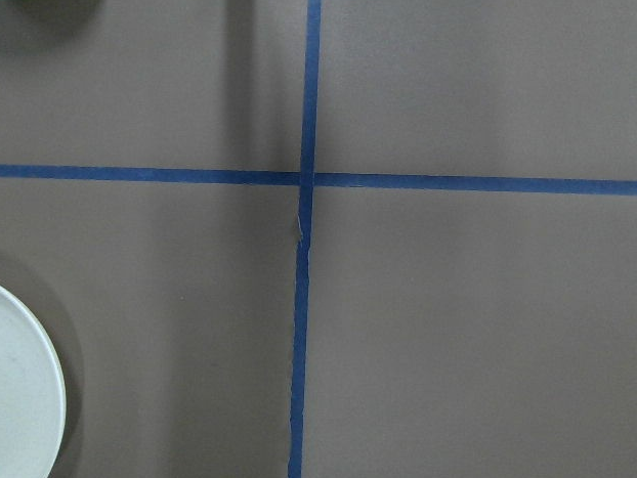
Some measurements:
the surface at <417, 290> range from camera: 34.0 cm.
the surface at <11, 413> camera depth: 36.3 cm.
depth to the surface at <423, 417>: 34.1 cm.
the surface at <450, 189> distance to camera: 33.8 cm.
depth at the surface at <149, 117>: 35.4 cm.
distance from camera to the surface at <35, 128>: 36.1 cm.
